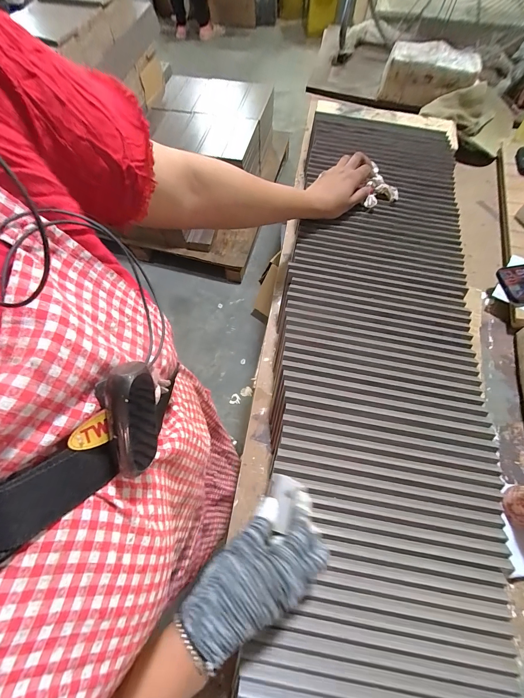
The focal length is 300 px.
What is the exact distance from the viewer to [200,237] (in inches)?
62.17

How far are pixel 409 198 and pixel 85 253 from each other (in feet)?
2.019

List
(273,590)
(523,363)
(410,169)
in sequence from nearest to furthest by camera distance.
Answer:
(273,590), (523,363), (410,169)

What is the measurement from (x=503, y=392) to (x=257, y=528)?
51.8 centimetres

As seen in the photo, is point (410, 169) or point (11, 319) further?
point (410, 169)

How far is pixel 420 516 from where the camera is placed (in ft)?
1.236

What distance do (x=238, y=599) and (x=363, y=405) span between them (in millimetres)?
273

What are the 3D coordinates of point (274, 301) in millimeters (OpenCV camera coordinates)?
(24, -95, 594)

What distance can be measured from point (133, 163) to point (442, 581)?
1.807 ft

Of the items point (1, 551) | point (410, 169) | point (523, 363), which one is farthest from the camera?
point (410, 169)

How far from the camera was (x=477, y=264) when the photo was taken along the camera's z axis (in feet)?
2.139

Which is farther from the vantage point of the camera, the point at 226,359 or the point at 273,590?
the point at 226,359

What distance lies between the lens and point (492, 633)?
0.334 m

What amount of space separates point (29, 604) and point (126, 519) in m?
0.050

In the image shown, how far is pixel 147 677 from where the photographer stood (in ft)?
0.750

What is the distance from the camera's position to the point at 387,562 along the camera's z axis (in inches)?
14.04

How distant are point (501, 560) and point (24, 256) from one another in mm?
555

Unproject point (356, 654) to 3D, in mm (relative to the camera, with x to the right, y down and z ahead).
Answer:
(103, 333, 323)

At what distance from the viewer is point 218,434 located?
19.72 inches

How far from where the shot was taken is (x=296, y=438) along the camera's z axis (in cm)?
40.5

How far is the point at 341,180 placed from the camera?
0.529 meters

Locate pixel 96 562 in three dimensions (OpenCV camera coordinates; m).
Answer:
(-0.087, 0.112, 0.155)

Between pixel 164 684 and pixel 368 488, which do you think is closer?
pixel 164 684
